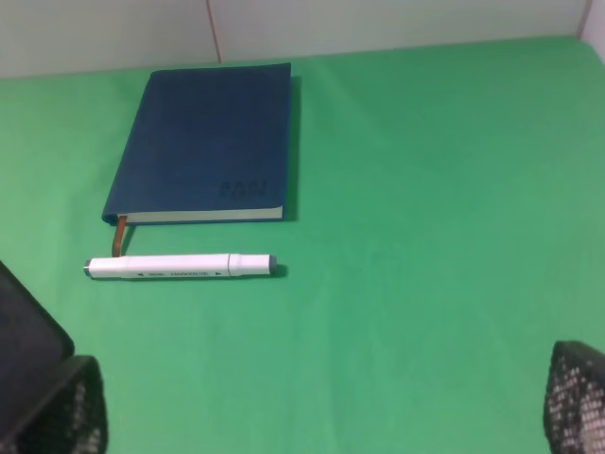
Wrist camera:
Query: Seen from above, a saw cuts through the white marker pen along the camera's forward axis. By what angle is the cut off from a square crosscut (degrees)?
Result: 4 degrees
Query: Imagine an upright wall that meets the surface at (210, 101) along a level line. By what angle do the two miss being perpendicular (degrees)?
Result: 1 degree
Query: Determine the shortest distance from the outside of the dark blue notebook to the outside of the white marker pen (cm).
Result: 5 cm
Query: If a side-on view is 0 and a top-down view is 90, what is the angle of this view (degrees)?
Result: 47 degrees
